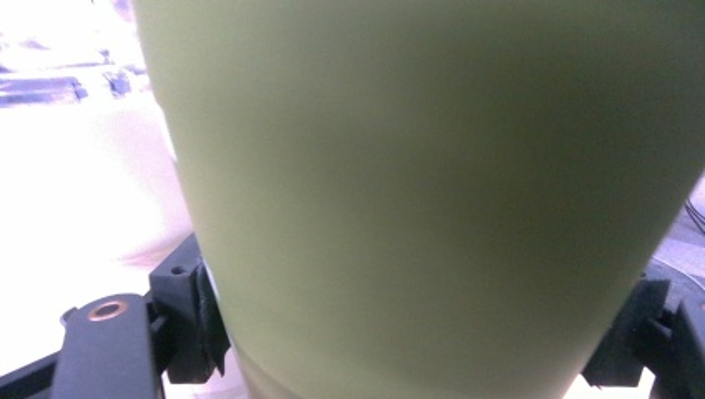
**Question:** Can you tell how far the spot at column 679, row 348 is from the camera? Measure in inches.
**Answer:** Its depth is about 2.5in.

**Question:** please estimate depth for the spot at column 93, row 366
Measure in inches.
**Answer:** The depth is 2.0in.

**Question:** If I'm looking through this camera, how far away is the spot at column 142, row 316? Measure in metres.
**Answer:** About 0.063m from the camera.

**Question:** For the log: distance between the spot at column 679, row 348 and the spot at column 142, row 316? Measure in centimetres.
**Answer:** They're about 9.3cm apart.

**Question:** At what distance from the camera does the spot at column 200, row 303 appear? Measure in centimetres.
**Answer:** Maybe 7.2cm.

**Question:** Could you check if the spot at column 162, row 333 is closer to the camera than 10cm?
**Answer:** yes

